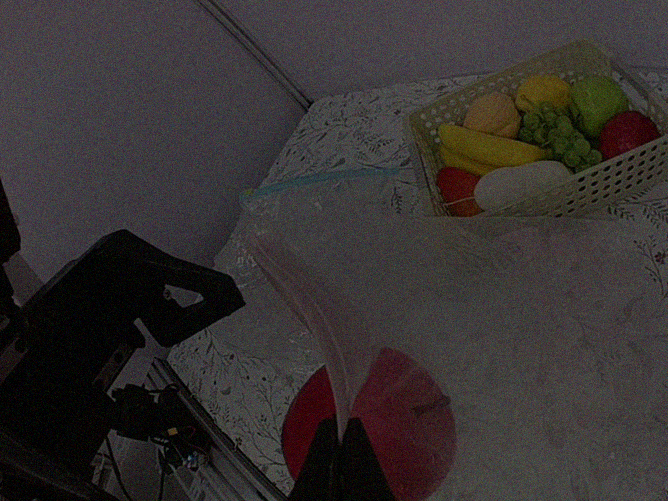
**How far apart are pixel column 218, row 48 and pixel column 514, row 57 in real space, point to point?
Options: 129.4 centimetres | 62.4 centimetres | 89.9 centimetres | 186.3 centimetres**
62.4 centimetres

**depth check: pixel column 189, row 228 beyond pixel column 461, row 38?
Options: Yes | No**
Yes

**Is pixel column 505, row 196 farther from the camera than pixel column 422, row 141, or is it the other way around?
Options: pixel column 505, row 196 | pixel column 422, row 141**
pixel column 422, row 141

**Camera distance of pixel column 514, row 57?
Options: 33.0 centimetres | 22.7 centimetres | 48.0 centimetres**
48.0 centimetres

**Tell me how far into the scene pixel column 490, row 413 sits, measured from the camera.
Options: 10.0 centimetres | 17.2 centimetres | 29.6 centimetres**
29.6 centimetres

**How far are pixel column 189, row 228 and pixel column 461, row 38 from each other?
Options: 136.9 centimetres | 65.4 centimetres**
65.4 centimetres

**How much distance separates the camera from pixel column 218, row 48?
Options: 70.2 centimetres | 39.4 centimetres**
70.2 centimetres

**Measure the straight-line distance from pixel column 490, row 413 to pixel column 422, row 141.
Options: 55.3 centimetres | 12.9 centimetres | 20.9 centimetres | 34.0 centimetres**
34.0 centimetres

